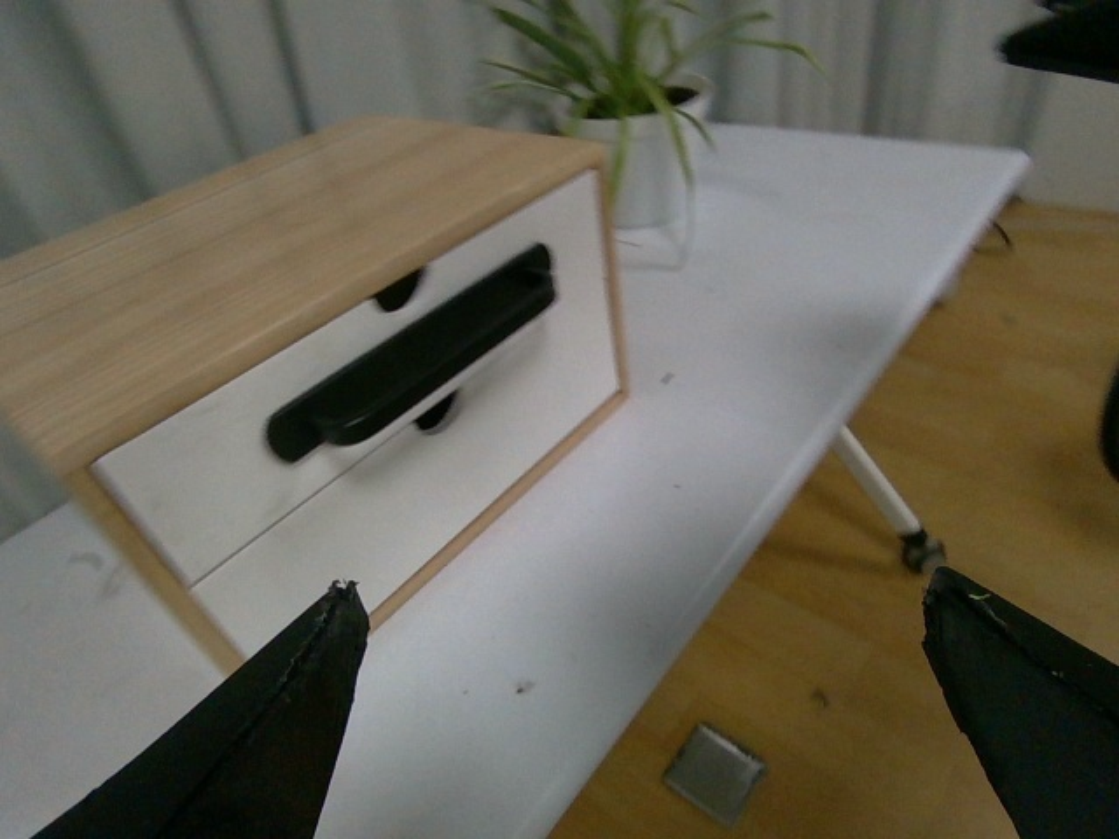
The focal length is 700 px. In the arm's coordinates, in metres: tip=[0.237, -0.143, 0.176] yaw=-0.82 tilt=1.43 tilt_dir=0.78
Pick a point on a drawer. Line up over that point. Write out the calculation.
Drawer: at (210, 471)
Spot straight below the gripper: below the picture
Gap right in the picture ~ -0.181 m
Gap up in the picture ~ 0.165 m
Picture right, in the arm's axes = (cos(yaw), sin(yaw)) = (cos(-0.82), sin(-0.82)) = (0.682, -0.731)
Picture up, in the arm's axes = (-sin(yaw), cos(yaw)) = (0.731, 0.682)
Move = gap right * picture right + gap up * picture up = -0.181 * (0.682, -0.731) + 0.165 * (0.731, 0.682) = (-0.003, 0.245) m
Target = tip + move = (0.237, -0.143) + (-0.003, 0.245) = (0.234, 0.102) m
Distance to move = sqrt((-0.003)**2 + 0.245**2) = 0.245 m
Already lined up (within 0.02 m)? 0.245 >= 0.02, so no
